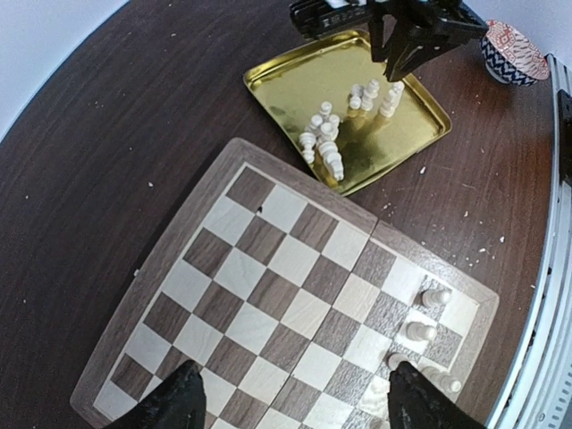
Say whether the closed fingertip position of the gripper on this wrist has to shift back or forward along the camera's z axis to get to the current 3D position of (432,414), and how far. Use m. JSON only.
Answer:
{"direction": "back", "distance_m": 0.033}

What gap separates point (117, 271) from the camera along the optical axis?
24.6 cm

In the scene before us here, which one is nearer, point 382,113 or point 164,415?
point 164,415

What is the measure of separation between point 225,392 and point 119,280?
0.141 meters

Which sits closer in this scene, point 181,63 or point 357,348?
point 357,348

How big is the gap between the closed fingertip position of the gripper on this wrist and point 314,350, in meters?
0.127

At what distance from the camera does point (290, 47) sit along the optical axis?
32.6cm

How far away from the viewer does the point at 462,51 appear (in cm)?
34.9

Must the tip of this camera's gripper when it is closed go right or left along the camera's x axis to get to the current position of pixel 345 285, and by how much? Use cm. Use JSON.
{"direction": "right", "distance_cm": 3.8}

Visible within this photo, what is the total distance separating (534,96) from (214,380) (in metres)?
0.553

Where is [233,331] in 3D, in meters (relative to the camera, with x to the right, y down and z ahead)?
(-0.045, 0.080, 0.212)

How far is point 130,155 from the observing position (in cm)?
27.9

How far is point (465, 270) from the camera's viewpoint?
26.0 centimetres

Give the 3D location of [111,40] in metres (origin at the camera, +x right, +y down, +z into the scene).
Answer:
(-0.269, -0.268, 0.330)

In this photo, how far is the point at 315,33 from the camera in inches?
6.74

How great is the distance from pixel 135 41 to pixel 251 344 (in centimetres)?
41.0

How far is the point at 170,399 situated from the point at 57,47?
1.740 feet

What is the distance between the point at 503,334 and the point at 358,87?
301 mm

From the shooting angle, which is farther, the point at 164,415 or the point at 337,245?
the point at 337,245

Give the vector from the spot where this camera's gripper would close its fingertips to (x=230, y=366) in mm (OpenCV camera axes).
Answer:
(-49, 54, 112)

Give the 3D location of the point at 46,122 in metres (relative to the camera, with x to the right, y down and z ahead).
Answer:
(-0.326, -0.133, 0.289)

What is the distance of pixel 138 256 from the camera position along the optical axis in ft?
0.824

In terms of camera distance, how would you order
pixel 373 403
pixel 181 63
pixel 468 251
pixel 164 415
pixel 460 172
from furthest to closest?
pixel 181 63
pixel 460 172
pixel 468 251
pixel 373 403
pixel 164 415

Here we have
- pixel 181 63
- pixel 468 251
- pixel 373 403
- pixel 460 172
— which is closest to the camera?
pixel 373 403

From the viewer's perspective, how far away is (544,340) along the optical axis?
24.0 cm

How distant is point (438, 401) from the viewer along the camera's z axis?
0.064 metres

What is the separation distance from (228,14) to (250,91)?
161mm
